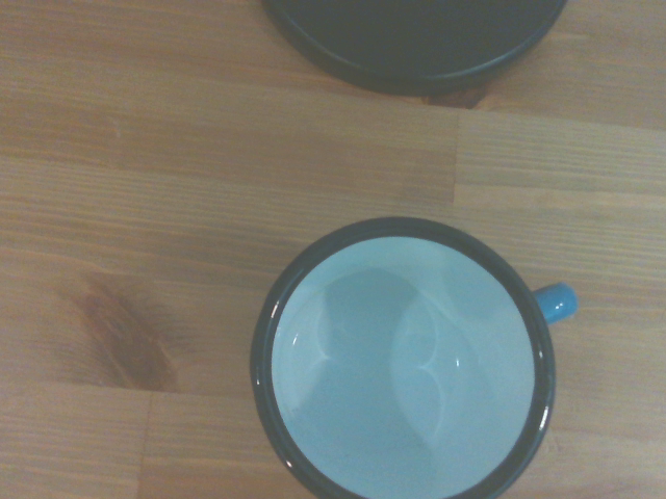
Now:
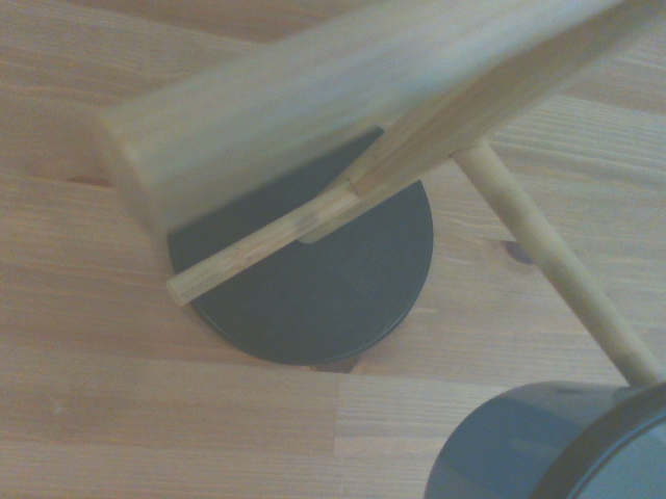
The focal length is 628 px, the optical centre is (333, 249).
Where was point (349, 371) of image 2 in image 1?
[472, 107]
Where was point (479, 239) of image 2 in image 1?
out of view
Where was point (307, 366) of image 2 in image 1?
[418, 98]
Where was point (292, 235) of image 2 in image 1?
out of view
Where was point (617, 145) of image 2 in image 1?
out of view
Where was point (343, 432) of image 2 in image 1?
[467, 179]
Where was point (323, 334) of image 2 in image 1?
[437, 44]
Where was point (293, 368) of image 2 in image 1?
[401, 100]
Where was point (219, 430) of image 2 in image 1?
[308, 167]
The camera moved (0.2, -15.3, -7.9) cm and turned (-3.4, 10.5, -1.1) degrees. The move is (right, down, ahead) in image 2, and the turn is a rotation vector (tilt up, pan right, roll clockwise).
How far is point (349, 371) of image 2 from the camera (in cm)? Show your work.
Match in image 1: (472, 107)
Lens distortion: small
Corrected for the turn = (472, 107) rotated by (3.4, -10.5, 1.1) degrees = (359, 73)
Parallax in y = 73 - 371 = -298 px
Pixels from centre = 73 - 249 = -176 px
Depth = (focal length * move down - pixels from centre * move ahead) / parallax = (628 * (-15.3) - (-176) * (-7.9)) / (-298) = (-9608.4 - 1390.4) / (-298) = -10998.8 / (-298) = 36.9 cm
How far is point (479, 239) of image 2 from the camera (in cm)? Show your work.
Match in image 1: out of view, so can't triangulate
Depth by eye: about 39.9 cm
